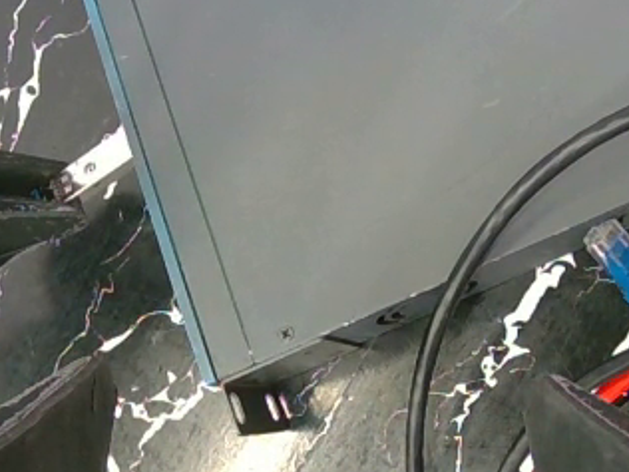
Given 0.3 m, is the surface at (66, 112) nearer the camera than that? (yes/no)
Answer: No.
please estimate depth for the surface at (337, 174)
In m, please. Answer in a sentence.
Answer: The z-distance from the camera to the surface at (337, 174) is 0.27 m.
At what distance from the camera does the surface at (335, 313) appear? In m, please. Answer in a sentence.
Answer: Seen from the camera, the surface at (335, 313) lies at a depth of 0.26 m.
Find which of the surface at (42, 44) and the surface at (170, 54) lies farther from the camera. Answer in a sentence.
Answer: Comparing the surface at (42, 44) with the surface at (170, 54), the object at greater depth is the surface at (42, 44).
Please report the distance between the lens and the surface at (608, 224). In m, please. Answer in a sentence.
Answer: Measured from the camera, the surface at (608, 224) is 0.24 m away.
